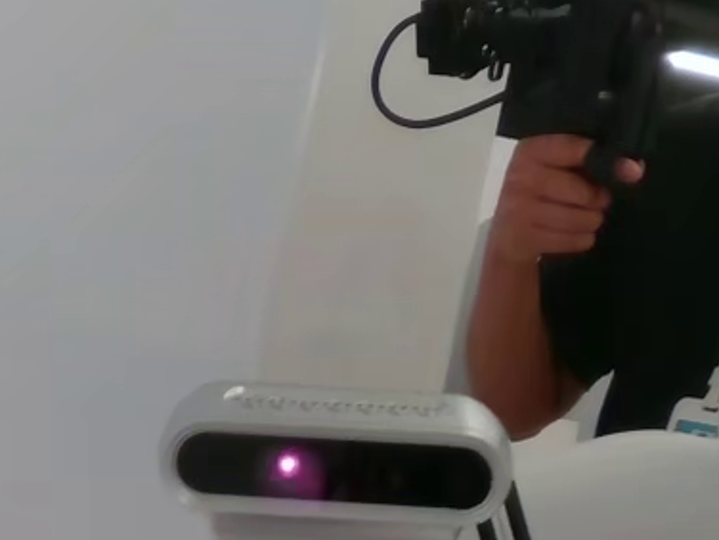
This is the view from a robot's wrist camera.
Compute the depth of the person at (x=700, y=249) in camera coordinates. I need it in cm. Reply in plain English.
The person at (x=700, y=249) sits 79.1 centimetres from the camera.
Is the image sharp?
No, it looks soft and a bit blurry.
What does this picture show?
A silver, rounded device with a dark front panel and a glowing pink-purple light is in the foreground, while a person in black holds a black handheld device behind it.
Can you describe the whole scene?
A silver device with a rounded, dark front panel sits at the bottom, with a bright pinkish light glowing in it. On the right, a person in a black top grips a black device with a looping cable, and their face is out of view. Pale, plain surfaces fill most of the left and middle of the view.
